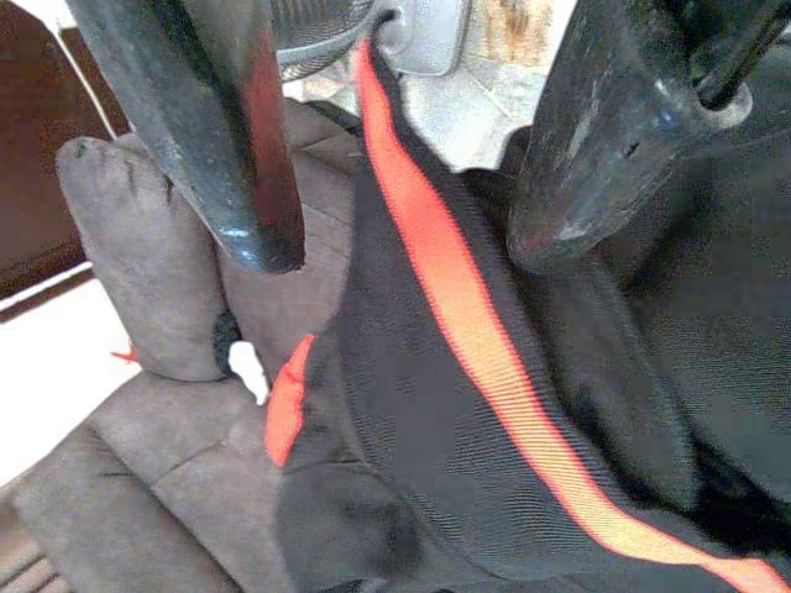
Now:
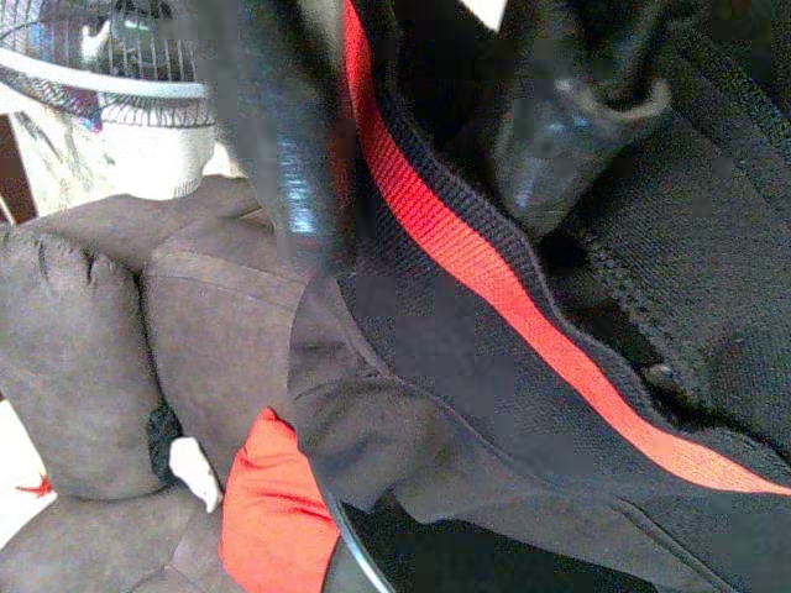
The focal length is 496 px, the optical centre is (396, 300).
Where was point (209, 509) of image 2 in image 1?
[259, 402]
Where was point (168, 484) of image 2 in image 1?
[227, 377]
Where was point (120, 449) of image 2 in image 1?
[191, 342]
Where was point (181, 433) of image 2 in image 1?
[240, 337]
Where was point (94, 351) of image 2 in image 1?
[171, 262]
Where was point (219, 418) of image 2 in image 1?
[271, 332]
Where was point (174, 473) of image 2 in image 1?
[232, 369]
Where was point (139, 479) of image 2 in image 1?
[205, 369]
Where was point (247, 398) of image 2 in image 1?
[295, 321]
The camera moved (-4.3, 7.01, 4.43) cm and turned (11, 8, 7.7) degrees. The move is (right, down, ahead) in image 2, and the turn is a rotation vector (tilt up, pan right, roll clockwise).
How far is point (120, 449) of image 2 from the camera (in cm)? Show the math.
Match in image 1: (191, 342)
Lens distortion: small
Without the rotation = (191, 342) rotated by (-11, -8, -7.7) degrees = (109, 483)
Parallax in y = 483 - 449 = 34 px
Pixels from centre = 483 - 300 = 183 px
Depth = (focal length * move down - pixels from centre * move ahead) / parallax = (496 * 7.01 - 183 * 4.43) / 34 = (3476.96 - 810.69) / 34 = 2666.27 / 34 = 78.4 cm
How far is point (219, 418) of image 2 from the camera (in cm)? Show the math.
Match in image 1: (271, 332)
Lens distortion: small
Without the rotation = (271, 332) rotated by (-11, -8, -7.7) degrees = (201, 457)
Parallax in y = 457 - 418 = 39 px
Pixels from centre = 457 - 300 = 157 px
Depth = (focal length * move down - pixels from centre * move ahead) / parallax = (496 * 7.01 - 157 * 4.43) / 39 = (3476.96 - 695.51) / 39 = 2781.45 / 39 = 71.3 cm
